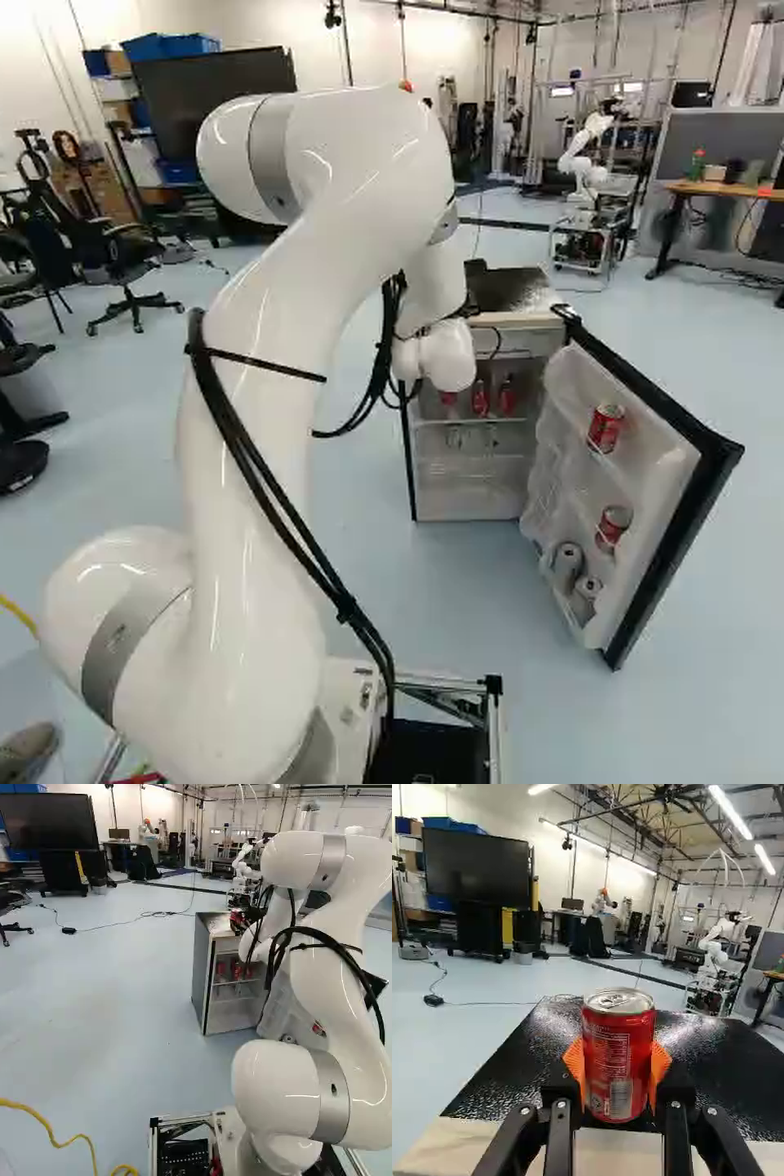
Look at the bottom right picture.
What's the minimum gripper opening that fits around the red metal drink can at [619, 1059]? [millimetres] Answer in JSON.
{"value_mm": 51}
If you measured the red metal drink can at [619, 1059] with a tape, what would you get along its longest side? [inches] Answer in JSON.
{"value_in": 4.3}
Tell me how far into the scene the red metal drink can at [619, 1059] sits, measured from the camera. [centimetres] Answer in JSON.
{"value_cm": 16.9}
